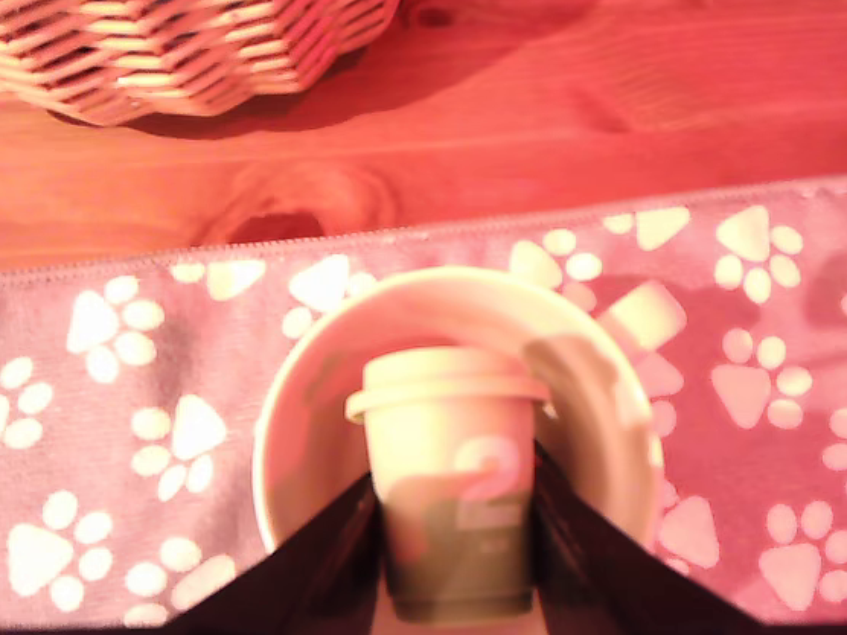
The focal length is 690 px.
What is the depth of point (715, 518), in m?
0.213
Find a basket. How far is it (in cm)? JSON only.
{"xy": [93, 44], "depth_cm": 17.7}
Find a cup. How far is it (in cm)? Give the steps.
Location: (445, 413)
Edges: (447, 346), (447, 623)
Size in pixels = 623 − 346 = 277 px
Real size ≈ 4.2 cm
Distance = focal length × real size ÷ size in pixels = 690 × 4.2 ÷ 277 = 10.5 cm
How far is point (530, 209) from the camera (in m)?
0.236
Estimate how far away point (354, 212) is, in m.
0.234
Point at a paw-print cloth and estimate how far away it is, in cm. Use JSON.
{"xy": [101, 387], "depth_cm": 21.5}
